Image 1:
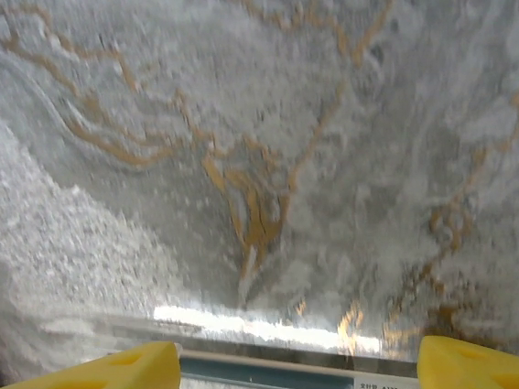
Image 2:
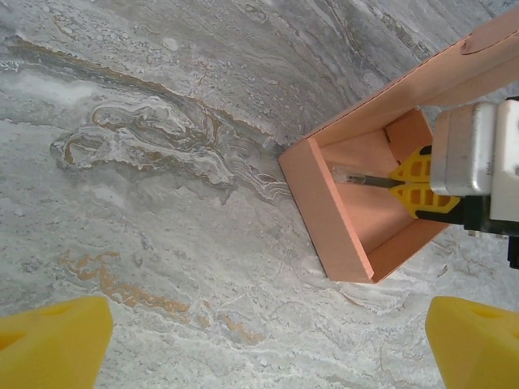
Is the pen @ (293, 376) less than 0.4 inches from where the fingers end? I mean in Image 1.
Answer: No.
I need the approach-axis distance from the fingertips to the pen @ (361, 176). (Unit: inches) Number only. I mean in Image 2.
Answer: 6.5
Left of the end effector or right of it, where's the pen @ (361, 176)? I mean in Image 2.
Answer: right
